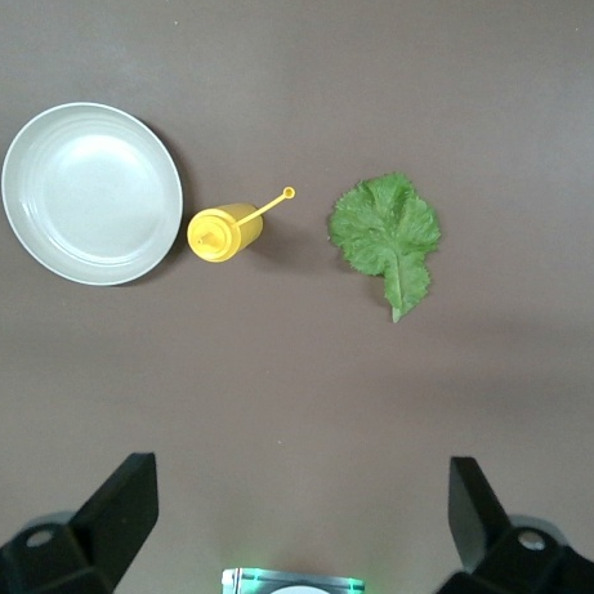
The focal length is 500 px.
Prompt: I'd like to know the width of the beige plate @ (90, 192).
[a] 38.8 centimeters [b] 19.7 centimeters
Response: [b] 19.7 centimeters

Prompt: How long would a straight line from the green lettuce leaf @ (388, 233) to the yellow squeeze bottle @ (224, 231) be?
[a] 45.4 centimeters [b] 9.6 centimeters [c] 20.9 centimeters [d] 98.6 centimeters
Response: [c] 20.9 centimeters

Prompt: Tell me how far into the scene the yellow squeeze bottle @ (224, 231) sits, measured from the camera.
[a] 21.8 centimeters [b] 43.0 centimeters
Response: [b] 43.0 centimeters

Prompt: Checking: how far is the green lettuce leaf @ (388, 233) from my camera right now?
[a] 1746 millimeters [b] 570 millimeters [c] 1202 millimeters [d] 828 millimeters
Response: [b] 570 millimeters

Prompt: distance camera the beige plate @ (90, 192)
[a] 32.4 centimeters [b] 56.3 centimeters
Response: [b] 56.3 centimeters

